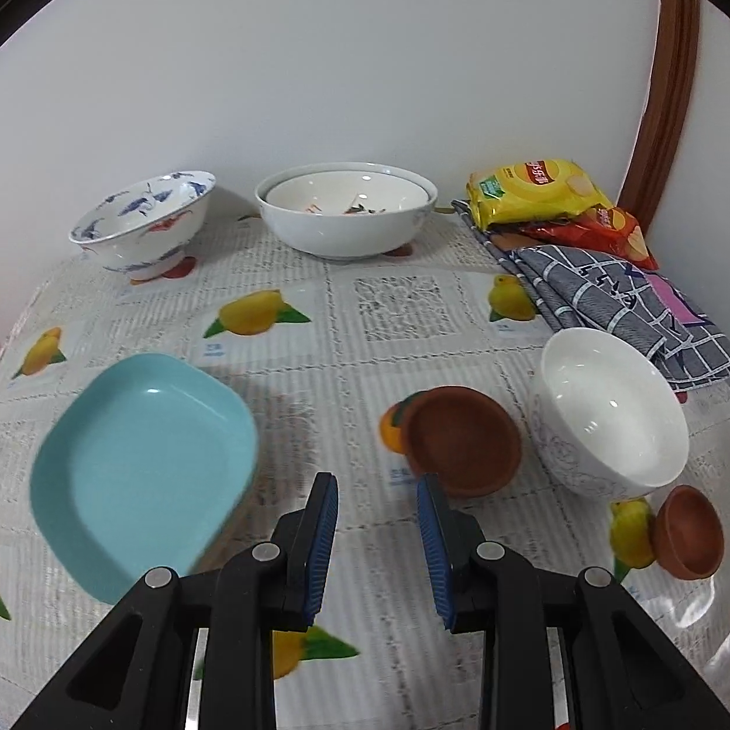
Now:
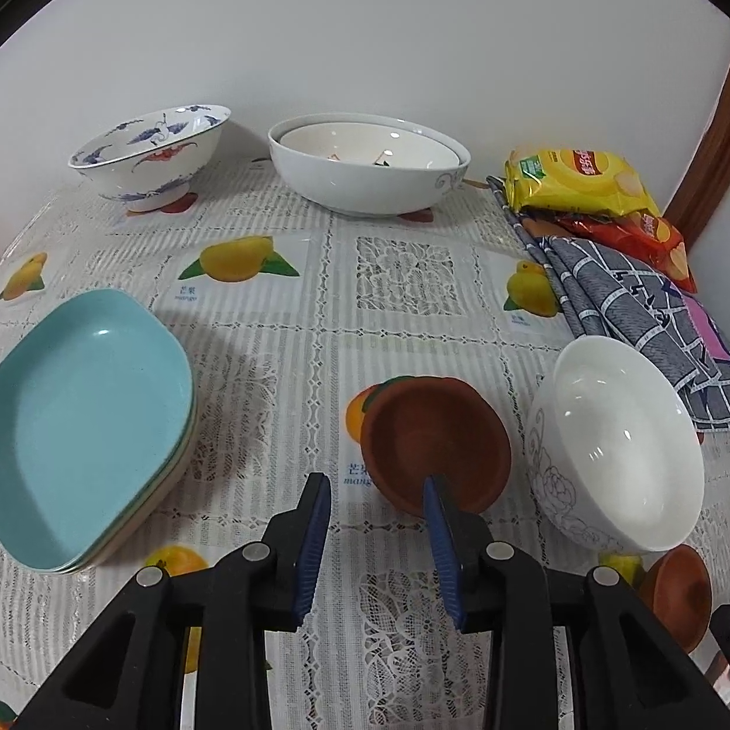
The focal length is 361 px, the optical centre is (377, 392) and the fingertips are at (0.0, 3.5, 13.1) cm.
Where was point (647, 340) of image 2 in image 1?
[616, 322]
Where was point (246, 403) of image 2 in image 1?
[293, 435]
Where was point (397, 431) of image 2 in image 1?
[425, 436]
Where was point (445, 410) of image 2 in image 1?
[460, 412]
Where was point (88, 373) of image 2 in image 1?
[142, 429]
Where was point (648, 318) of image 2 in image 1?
[615, 303]
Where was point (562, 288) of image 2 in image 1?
[536, 292]
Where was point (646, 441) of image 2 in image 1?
[632, 406]
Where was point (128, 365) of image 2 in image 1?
[181, 417]
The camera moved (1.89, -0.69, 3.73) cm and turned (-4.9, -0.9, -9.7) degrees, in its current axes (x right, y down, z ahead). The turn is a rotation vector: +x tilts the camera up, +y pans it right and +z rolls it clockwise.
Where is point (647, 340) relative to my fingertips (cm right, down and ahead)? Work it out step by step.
Match in image 1: (616, 322)
Lens distortion: too large to triangulate
Estimated depth ≈ 19.3 cm
Right of the camera ≈ 18.4 cm
Down from the camera ≈ -3.6 cm
Offset = (right, down, depth) - fingertips = (18.4, -3.6, 19.3) - (0.0, 3.5, 13.1) = (18.4, -7.1, 6.2) cm
Between the fingers? no
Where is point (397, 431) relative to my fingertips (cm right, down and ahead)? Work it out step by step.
Match in image 1: (425, 436)
Lens distortion: small
Without the rotation = (425, 436) rotated by (4.9, 0.9, 9.7) degrees = (425, 413)
Shift in x = 425 - 397 = 28 px
Pixels from centre = 425 - 377 = 48 px
Depth = (focal length × move right - pixels from centre × move ahead) / shift = (361 × 1.89 - 48 × 3.73) / 28 = (682.29 - 179.04) / 28 = 503.25 / 28 = 18.0 cm
Right of the camera = (x - centre x) × depth / focal length = (397 - 377) × 18.0 / 361 = 1.0 cm
Down from the camera = (y - centre y) × depth / focal length = (431 - 392) × 18.0 / 361 = 1.9 cm
Offset = (right, down, depth) - fingertips = (1.0, 1.9, 18.0) - (0.0, 3.5, 13.1) = (1.0, -1.6, 4.9) cm
Between the fingers? no
